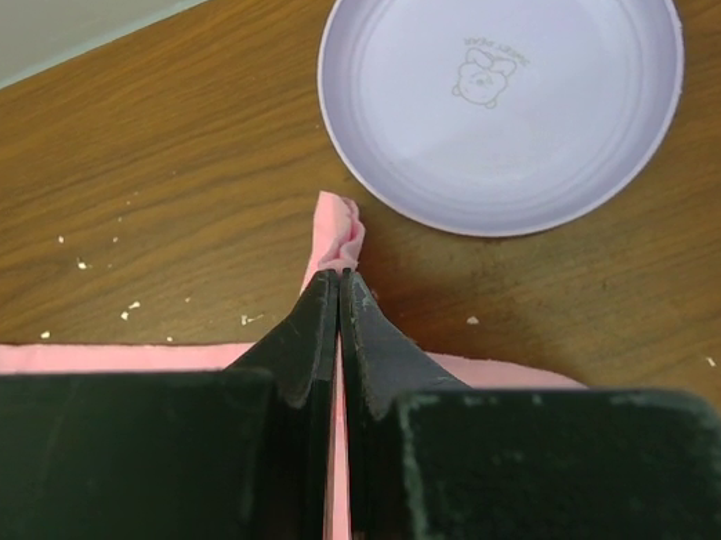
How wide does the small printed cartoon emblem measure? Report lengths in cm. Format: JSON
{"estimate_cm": 3.0}
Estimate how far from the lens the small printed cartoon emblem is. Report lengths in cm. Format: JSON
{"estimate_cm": 32.9}
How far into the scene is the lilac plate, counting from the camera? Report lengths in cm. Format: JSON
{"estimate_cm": 34.1}
